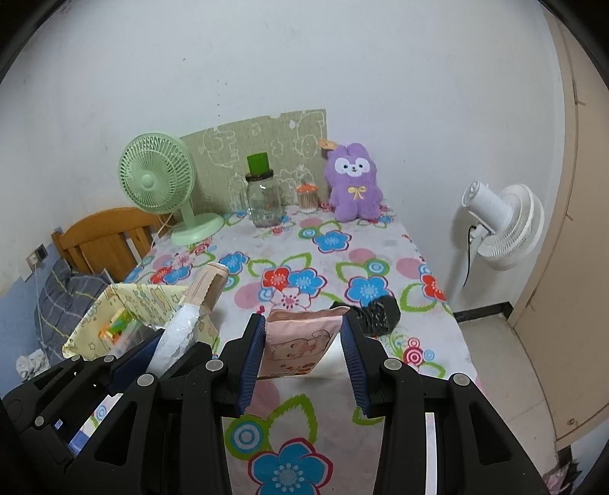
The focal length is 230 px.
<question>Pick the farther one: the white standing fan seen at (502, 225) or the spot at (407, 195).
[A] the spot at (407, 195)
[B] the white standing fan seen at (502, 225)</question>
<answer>[A]</answer>
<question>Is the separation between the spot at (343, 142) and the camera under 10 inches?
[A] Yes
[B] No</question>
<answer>[B]</answer>
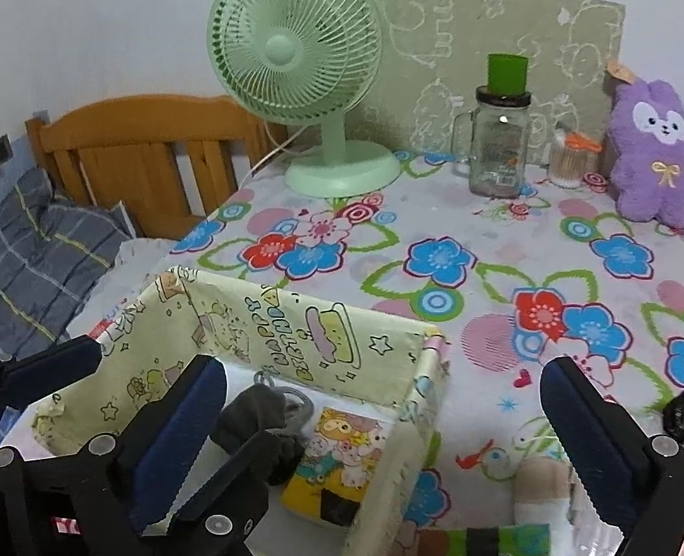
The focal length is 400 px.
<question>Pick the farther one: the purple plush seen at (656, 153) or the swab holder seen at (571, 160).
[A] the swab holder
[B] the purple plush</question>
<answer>[A]</answer>
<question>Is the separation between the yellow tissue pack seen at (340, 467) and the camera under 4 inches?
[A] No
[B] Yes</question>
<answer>[A]</answer>
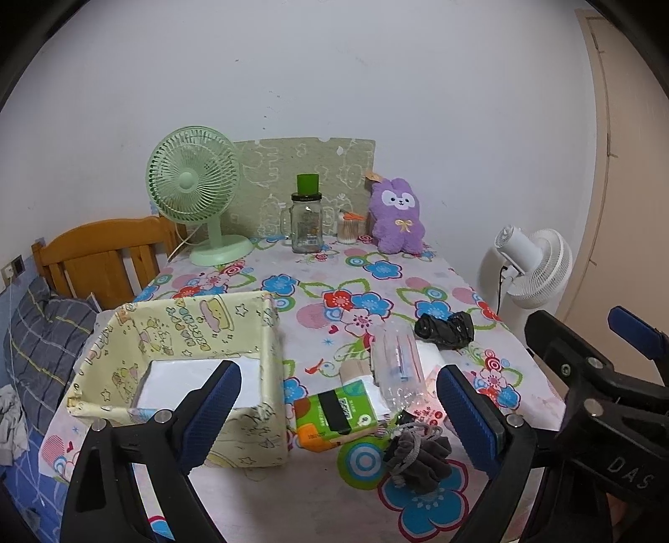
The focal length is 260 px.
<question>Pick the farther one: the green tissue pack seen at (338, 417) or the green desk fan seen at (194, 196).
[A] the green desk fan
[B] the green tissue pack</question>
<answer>[A]</answer>
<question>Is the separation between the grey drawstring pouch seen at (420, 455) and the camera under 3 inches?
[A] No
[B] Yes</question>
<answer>[A]</answer>
